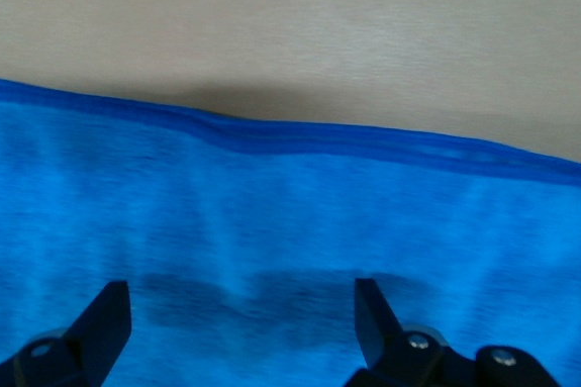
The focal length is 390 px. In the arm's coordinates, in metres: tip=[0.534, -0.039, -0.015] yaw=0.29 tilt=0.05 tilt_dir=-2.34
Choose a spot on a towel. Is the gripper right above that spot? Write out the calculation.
Towel: at (267, 236)
Going straight down, the gripper lands at: (242, 288)
Gap right in the image: about 0.011 m
Gap up in the image: about 0.027 m
Image right, in the arm's axes = (cos(yaw), sin(yaw)) = (cos(0.29), sin(0.29)) = (0.958, 0.286)
Image up, in the arm's axes = (-sin(yaw), cos(yaw)) = (-0.286, 0.958)
Move = gap right * image right + gap up * image up = 0.011 * (0.958, 0.286) + 0.027 * (-0.286, 0.958) = (0.003, 0.029) m
New position = tip + move = (0.534, -0.039) + (0.003, 0.029) = (0.537, -0.010) m
Length of the move = sqrt(0.003^2 + 0.029^2) = 0.029 m
Lined up (within 0.02 m)? 0.029 >= 0.02, so no
